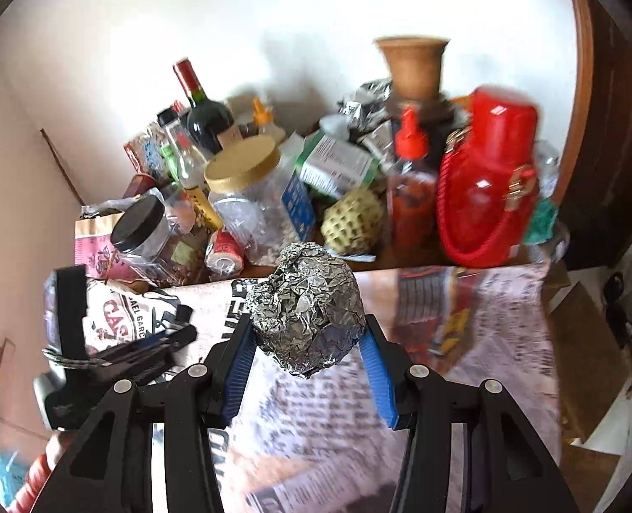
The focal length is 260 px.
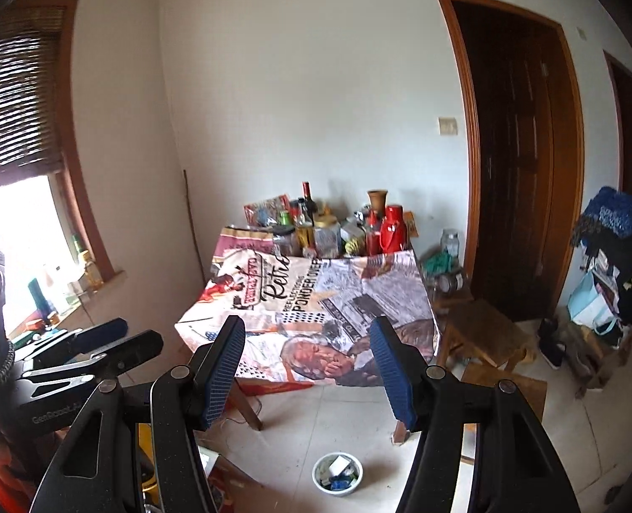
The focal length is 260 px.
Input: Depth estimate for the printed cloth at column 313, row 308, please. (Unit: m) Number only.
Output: 0.751
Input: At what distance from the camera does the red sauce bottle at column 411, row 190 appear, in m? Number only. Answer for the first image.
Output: 0.264
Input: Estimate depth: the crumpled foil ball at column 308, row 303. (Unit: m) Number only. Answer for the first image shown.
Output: 0.109
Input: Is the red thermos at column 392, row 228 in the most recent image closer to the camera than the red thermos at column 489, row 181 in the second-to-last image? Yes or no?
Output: no
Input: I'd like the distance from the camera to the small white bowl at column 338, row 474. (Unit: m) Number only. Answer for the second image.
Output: 0.734
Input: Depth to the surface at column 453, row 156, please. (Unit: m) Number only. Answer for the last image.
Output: 1.048
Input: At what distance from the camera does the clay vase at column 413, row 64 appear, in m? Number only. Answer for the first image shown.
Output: 0.198
